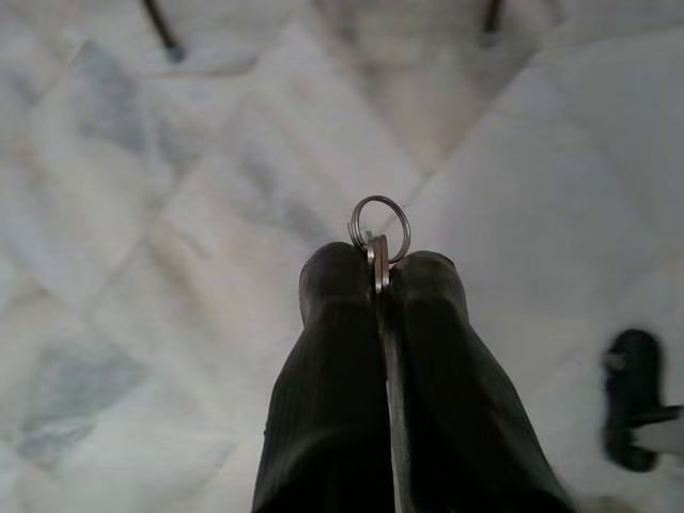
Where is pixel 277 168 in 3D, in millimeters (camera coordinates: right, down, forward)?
(-101, -131, 647)

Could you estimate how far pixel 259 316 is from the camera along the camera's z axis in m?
0.657

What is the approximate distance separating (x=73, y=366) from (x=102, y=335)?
0.076m

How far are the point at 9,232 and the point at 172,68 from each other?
409 millimetres

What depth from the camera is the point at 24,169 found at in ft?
2.421

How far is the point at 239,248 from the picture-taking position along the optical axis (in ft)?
2.158

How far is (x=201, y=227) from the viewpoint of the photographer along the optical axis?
2.177ft

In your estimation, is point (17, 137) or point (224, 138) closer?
point (224, 138)

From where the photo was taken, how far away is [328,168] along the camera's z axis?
2.098 ft

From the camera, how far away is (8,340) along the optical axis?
72.7cm

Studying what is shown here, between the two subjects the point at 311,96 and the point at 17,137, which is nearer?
the point at 311,96

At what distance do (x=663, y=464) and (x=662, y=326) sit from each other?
19.7 cm

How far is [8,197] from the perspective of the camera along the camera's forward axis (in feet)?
2.444

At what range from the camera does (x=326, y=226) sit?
0.643 meters

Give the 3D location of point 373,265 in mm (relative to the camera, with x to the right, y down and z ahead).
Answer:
(6, 2, 91)

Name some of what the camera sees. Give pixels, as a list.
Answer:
- keys (379, 228)

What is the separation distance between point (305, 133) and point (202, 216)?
0.663 ft

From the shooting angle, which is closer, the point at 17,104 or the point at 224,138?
the point at 224,138
